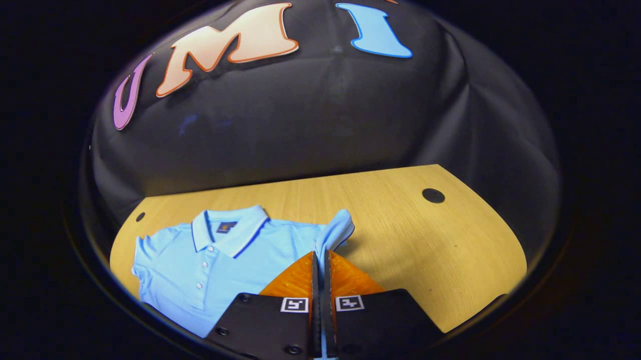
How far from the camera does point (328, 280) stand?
0.286 feet

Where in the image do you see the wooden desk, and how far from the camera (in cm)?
[400, 225], 23.9 cm

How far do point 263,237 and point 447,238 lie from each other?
0.31 m

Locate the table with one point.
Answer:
(450, 250)

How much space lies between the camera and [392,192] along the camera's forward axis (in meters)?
0.32

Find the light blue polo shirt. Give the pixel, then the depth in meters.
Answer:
(200, 265), 0.173 meters

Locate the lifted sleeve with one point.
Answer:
(336,231)

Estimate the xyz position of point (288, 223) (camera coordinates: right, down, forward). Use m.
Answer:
(-0.055, 0.076, 0.260)

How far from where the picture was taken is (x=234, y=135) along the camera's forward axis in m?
0.30

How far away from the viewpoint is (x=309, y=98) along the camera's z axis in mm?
282

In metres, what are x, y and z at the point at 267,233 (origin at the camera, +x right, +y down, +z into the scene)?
(-0.086, 0.090, 0.238)

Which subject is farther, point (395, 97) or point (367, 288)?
point (395, 97)

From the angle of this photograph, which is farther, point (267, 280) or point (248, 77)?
point (248, 77)

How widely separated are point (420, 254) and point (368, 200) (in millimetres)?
156

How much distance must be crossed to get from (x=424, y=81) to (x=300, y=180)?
18.19 inches

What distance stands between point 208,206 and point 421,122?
0.61m

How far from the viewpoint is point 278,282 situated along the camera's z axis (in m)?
0.08

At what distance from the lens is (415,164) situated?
437 mm

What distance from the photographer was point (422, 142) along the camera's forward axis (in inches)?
15.42

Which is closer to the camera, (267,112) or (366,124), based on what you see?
(267,112)

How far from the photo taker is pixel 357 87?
0.28 meters
